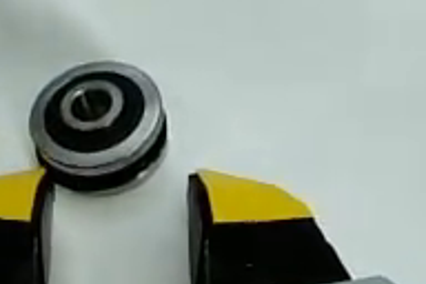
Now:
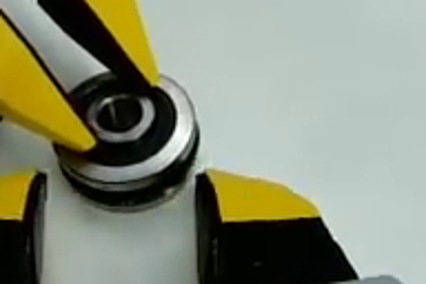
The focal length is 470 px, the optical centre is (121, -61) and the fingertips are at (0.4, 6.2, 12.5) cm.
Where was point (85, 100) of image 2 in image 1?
[59, 93]
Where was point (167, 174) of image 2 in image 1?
[137, 158]
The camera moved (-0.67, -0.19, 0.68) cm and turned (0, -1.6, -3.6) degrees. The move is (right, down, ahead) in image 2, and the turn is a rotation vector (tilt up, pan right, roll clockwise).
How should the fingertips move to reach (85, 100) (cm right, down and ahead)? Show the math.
Same point in image 1: (59, 93)
Lens distortion: small
Without the rotation = (59, 93) rotated by (0, 1.6, 3.6) degrees = (63, 89)
Parallax in x = 63 - 85 = -22 px
Pixels from centre = 63 - 121 = -58 px
Depth = (focal length * move right - pixels from centre * move ahead) / parallax = (470 * (-0.67) - (-58) * 0.68) / (-22) = (-314.9 - (-39.44)) / (-22) = -275.46 / (-22) = 12.5 cm
Right of the camera ~ -1.0 cm
Down from the camera ~ 4.5 cm
From the fingertips = (right, down, depth) - fingertips = (-1.0, 4.5, 12.5) - (0.4, 6.2, 12.5) = (-1.4, -1.7, 0.0) cm
Would closing now pinch that exact spot? maybe
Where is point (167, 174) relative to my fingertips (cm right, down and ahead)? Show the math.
Same point in image 1: (137, 158)
Lens distortion: too large to triangulate
Depth by eye ~ 11.2 cm
Right of the camera ~ 1.2 cm
Down from the camera ~ 6.2 cm
From the fingertips = (right, down, depth) - fingertips = (1.2, 6.2, 11.2) - (0.4, 6.2, 12.5) = (0.8, 0.0, -1.3) cm
Would closing now pinch that exact spot? yes
